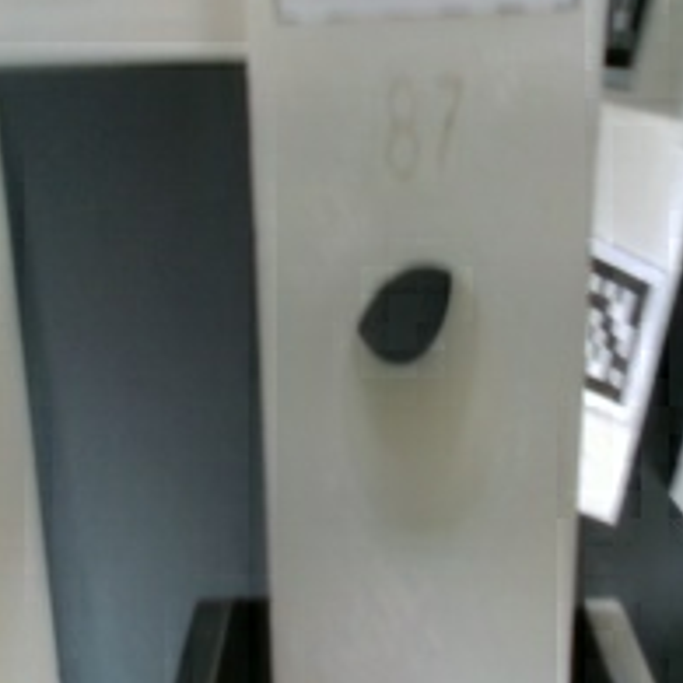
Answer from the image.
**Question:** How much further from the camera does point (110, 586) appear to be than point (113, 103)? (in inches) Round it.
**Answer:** 1 inch.

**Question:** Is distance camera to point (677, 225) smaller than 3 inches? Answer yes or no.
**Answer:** No.

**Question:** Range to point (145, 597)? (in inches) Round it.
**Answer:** 7 inches.

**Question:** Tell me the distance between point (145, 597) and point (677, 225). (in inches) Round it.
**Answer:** 7 inches.

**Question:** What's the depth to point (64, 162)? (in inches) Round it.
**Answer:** 6 inches.

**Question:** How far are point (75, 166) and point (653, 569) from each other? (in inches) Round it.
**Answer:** 8 inches.

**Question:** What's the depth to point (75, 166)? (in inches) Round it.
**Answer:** 6 inches.

